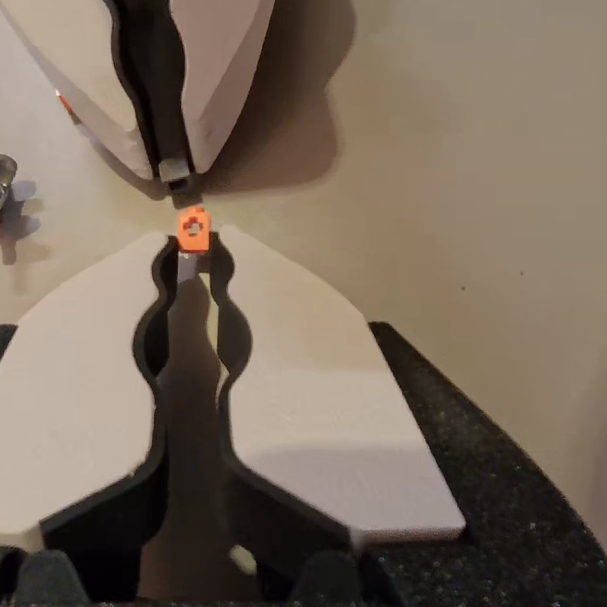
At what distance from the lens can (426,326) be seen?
15.2 centimetres

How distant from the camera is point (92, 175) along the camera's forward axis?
0.15 metres

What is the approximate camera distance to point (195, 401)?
0.472 feet

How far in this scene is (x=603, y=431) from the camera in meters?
0.15

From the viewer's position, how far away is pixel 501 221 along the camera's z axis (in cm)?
15.9

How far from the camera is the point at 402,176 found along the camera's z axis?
0.16m

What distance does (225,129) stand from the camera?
0.14 m

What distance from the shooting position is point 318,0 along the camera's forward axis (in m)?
0.17

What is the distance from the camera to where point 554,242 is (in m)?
0.16

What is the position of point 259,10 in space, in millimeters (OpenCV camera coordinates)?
(-11, -66, 119)
